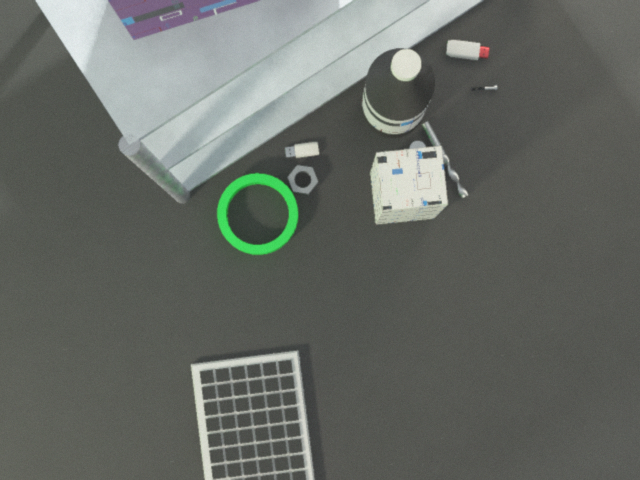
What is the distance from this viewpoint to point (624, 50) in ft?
6.037

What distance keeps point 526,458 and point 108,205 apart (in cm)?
59.1

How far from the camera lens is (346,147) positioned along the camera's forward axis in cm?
183.4

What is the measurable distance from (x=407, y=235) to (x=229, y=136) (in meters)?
0.247

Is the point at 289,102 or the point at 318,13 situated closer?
the point at 318,13

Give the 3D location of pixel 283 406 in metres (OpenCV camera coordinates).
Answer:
(-0.044, 0.200, 1.801)

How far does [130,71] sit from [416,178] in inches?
16.07

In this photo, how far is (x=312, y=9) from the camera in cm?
133.0

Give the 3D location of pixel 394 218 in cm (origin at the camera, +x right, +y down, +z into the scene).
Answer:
(8.7, -2.5, 175.6)

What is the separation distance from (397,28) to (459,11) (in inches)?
3.09

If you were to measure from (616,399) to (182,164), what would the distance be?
59.6 centimetres

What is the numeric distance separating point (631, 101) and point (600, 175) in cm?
9.9

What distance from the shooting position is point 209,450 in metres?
1.795

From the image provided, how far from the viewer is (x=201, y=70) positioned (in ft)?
4.355

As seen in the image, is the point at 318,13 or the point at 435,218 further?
the point at 435,218

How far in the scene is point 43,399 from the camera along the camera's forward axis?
5.958 ft

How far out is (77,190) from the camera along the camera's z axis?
183.1 cm

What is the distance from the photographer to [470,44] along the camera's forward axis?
183.0cm

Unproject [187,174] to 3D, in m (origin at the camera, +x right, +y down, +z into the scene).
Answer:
(-0.160, -0.079, 1.819)

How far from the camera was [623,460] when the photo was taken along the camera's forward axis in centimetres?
181.1
